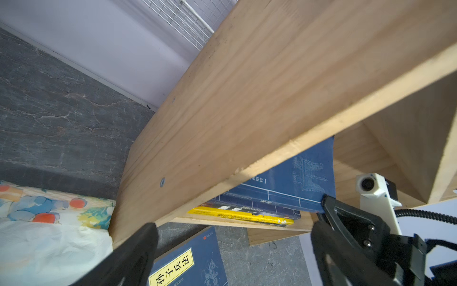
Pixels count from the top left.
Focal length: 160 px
Right now, the white floral soft packet at (50, 219) is 25.3 cm from the gripper tips.
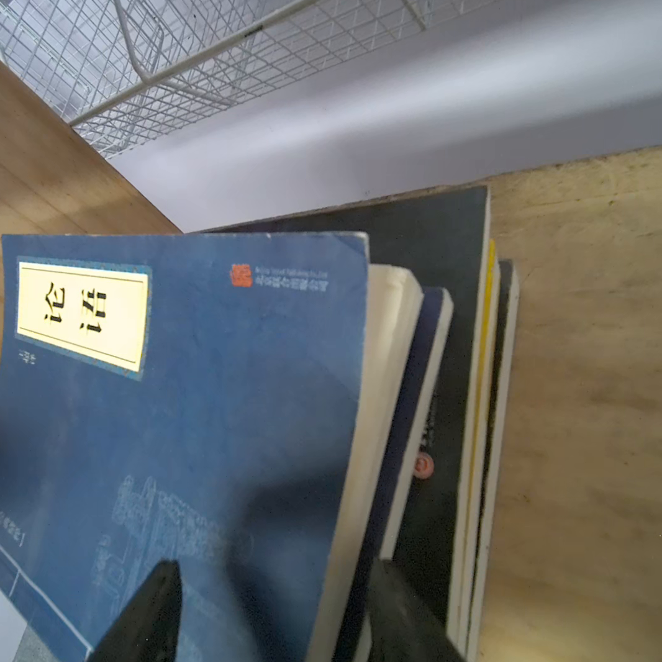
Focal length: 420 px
Right now, the top navy book at (174, 400) is 5.1 cm from the gripper tips.
